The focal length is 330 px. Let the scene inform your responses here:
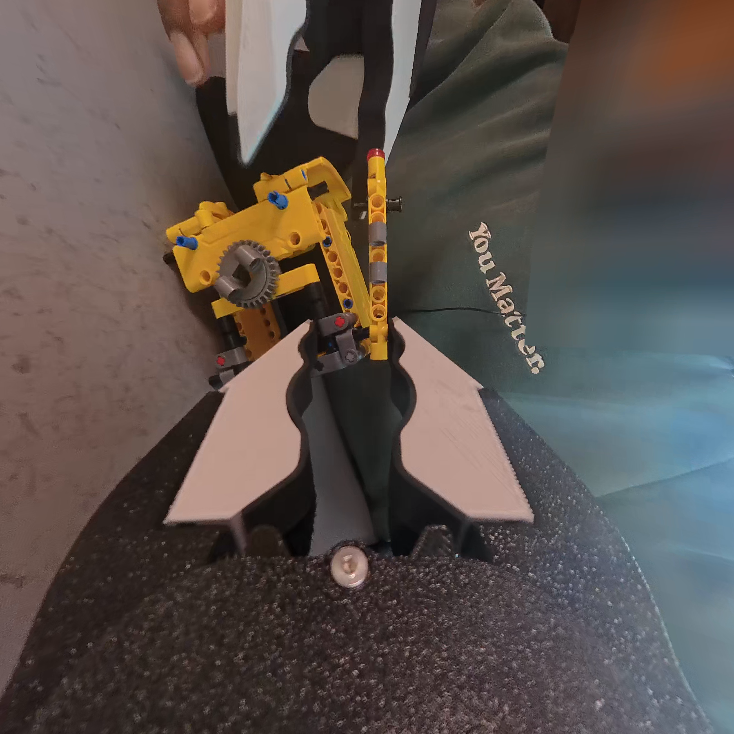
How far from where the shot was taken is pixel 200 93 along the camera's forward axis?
0.22 m

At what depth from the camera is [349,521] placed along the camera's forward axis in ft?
0.91

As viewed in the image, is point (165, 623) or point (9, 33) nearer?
point (165, 623)

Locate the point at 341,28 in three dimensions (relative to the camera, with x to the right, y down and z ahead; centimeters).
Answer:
(-1.3, -16.7, 15.7)

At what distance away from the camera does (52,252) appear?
4.30 inches

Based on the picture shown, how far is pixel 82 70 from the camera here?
14.0 cm

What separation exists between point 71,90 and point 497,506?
21.9 cm

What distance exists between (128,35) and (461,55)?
0.27 meters

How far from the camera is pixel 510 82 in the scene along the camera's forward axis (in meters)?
0.29

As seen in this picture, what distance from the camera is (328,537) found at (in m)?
0.24

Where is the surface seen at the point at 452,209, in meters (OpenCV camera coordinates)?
(0.079, -0.147, 0.302)

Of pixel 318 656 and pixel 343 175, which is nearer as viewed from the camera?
pixel 318 656

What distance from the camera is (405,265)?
0.31 m

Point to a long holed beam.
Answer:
(377, 254)

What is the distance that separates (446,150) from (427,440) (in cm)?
31.9

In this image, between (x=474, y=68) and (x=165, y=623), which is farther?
(x=474, y=68)

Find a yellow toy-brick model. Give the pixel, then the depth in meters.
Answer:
(263, 246), 0.139 meters

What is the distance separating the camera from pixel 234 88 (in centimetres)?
10.7

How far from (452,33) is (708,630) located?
19.98 inches

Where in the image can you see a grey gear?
(246, 278)
